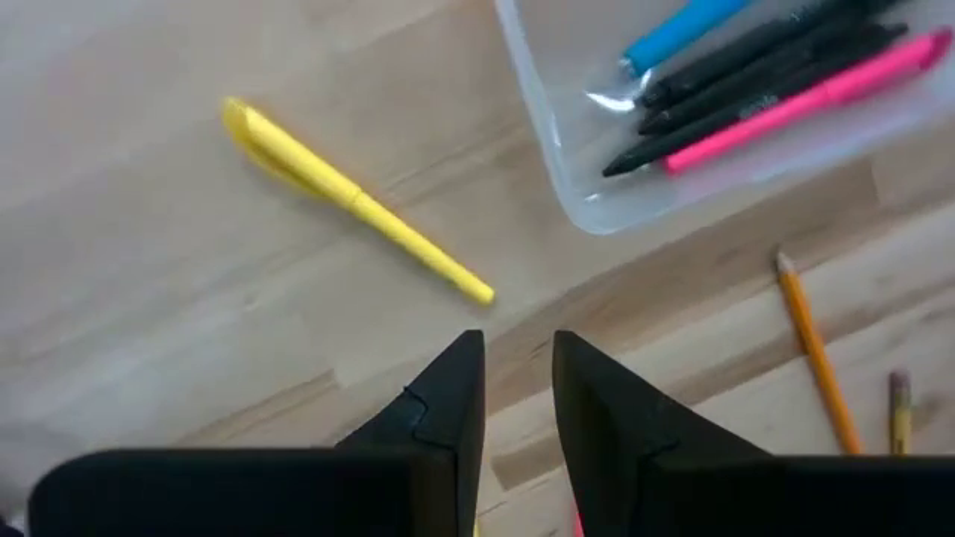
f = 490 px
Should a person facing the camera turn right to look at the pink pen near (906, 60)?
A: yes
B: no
B
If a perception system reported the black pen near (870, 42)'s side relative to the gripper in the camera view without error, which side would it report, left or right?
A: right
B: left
A
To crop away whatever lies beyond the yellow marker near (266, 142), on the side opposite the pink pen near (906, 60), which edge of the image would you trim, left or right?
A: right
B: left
B
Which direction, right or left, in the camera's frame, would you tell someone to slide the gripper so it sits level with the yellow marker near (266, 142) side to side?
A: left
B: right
A
